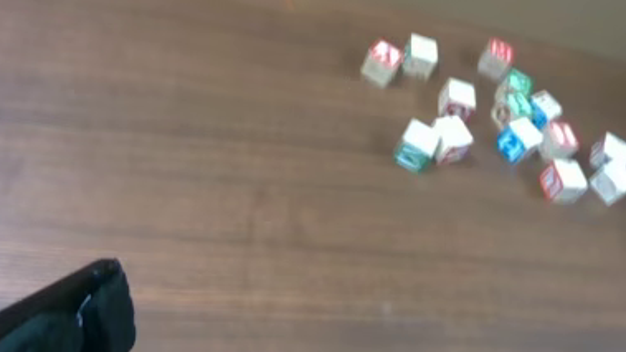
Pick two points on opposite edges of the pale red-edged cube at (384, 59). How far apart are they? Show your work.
True size ~ 4.3 cm
Edge pixels: (372, 81), (392, 45)
Size in pixels = sqrt((392 - 372)**2 + (81 - 45)**2) = 41 px
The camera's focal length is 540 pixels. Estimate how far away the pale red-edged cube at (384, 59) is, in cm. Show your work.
Depth = focal length * true size / size in pixels = 540 * 4.3 / 41 = 56.6 cm
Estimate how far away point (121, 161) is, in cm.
40.2
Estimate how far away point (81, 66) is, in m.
0.446
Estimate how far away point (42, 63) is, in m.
0.434
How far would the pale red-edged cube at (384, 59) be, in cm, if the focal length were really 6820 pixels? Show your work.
Depth = focal length * true size / size in pixels = 6820 * 4.3 / 41 = 715.3 cm
